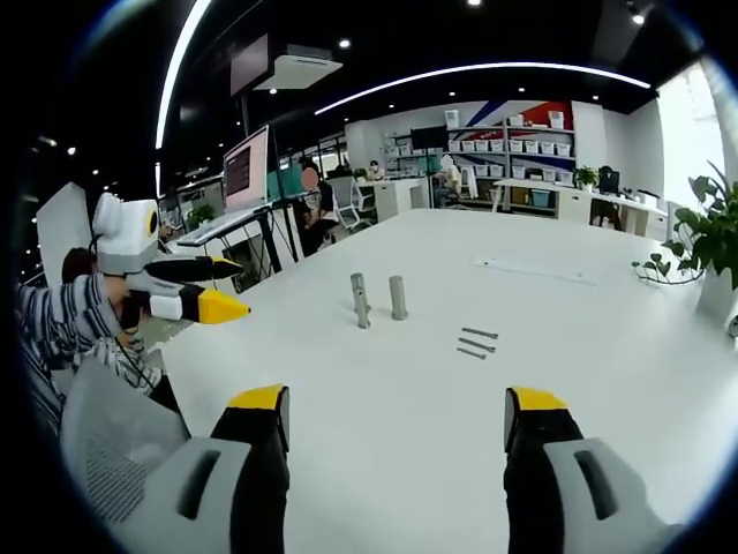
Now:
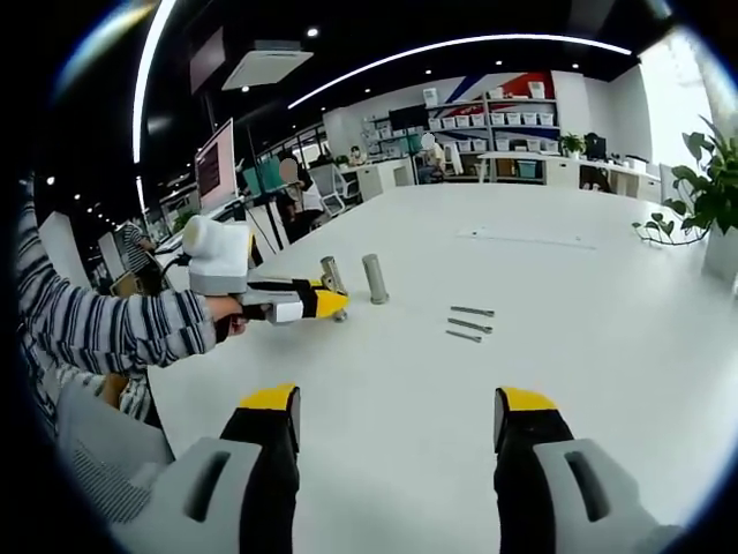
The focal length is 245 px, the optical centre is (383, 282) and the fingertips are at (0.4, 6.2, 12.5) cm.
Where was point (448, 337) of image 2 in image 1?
[458, 354]
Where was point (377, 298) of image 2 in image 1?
[398, 314]
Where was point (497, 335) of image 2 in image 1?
[500, 354]
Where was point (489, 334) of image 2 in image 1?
[493, 353]
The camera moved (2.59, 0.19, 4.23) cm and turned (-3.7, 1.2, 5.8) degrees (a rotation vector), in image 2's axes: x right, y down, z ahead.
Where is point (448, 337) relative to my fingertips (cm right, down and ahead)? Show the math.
Same point in image 1: (458, 354)
Lens distortion: too large to triangulate
Estimated depth ≈ 24.8 cm
Right of the camera ≈ 6.8 cm
Down from the camera ≈ 5.8 cm
Offset = (right, down, depth) − fingertips = (6.8, 5.8, 24.8) − (0.4, 6.2, 12.5) = (6.4, -0.4, 12.3) cm
Between the fingers? no
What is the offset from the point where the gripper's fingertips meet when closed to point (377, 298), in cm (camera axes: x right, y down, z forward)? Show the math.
Same point in image 1: (398, 314)
Lens distortion: small
Without the rotation = (398, 314) rotated by (3.7, -1.2, -5.8) degrees = (395, 297)
Parallax in x = 395 − 377 = 18 px
Pixels from centre = 395 − 383 = 12 px
Depth = (focal length × move right − pixels from centre × move ahead) / parallax = (245 × 2.59 − 12 × 4.23) / 18 = (634.55 − 50.76) / 18 = 583.79 / 18 = 32.4 cm
Right of the camera = (x − centre x) × depth / focal length = (377 − 383) × 32.4 / 245 = -0.8 cm
Down from the camera = (y − centre y) × depth / focal length = (298 − 282) × 32.4 / 245 = 2.1 cm
Offset = (right, down, depth) − fingertips = (-0.8, 2.1, 32.4) − (0.4, 6.2, 12.5) = (-1.2, -4.1, 19.9) cm
Between the fingers? no
